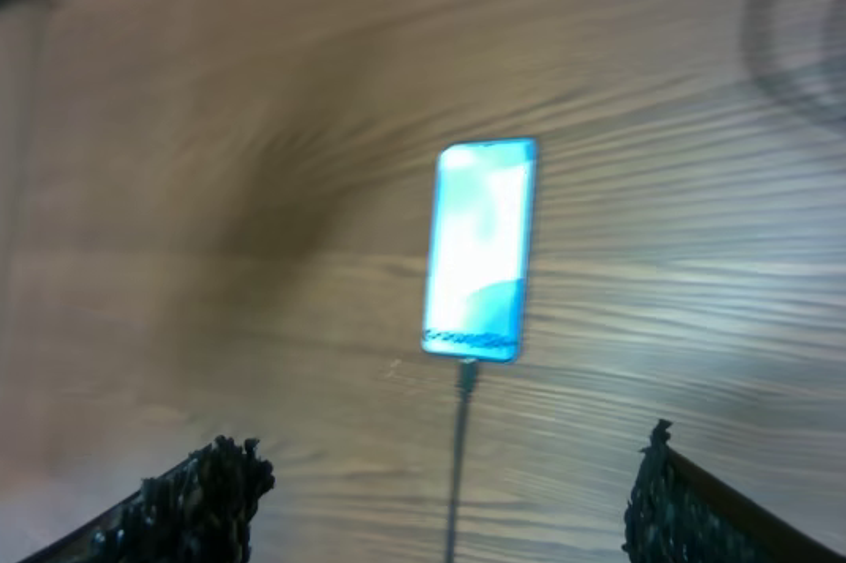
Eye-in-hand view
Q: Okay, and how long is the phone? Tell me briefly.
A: close to 6.2 inches
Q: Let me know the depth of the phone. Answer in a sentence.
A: It's 14.7 inches away.
